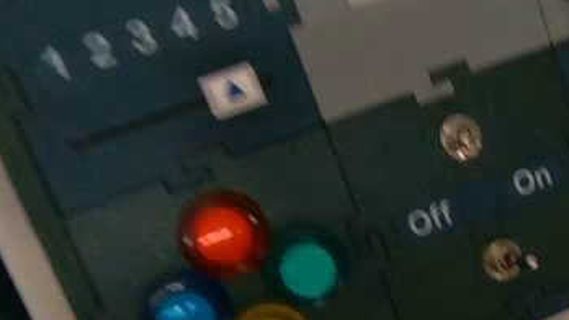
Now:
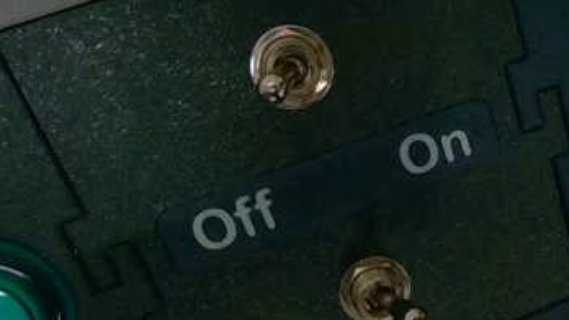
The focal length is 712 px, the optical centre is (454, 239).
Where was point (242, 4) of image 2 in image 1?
[439, 107]
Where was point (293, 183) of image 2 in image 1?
[460, 197]
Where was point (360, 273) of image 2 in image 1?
[494, 248]
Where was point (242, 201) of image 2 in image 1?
[433, 206]
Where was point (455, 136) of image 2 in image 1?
[542, 172]
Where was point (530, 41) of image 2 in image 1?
out of view
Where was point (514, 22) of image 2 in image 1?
out of view
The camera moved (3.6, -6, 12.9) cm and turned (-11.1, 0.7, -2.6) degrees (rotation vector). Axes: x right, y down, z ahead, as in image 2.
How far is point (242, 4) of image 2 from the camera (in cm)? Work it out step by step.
Match in image 1: (439, 107)
Lens distortion: small
Corrected for the turn = (439, 107) rotated by (11.1, -0.7, 2.6) degrees = (439, -44)
Disparity in x = 439 - 242 = 197 px
Pixels from centre = 439 - 454 = -15 px
Depth = (focal length × move right - pixels from centre × move ahead) / disparity = (712 × 3.6 - (-15) × 12.9) / 197 = (2563.2 - (-193.5)) / 197 = 2756.7 / 197 = 14.0 cm
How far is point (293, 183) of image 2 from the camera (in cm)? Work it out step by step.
Match in image 1: (460, 197)
Lens distortion: small
Corrected for the turn = (460, 197) rotated by (11.1, -0.7, 2.6) degrees = (456, 55)
Disparity in x = 456 - 293 = 163 px
Pixels from centre = 456 - 454 = 2 px
Depth = (focal length × move right - pixels from centre × move ahead) / disparity = (712 × 3.6 - 2 × 12.9) / 163 = (2563.2 - 25.8) / 163 = 2537.4 / 163 = 15.6 cm
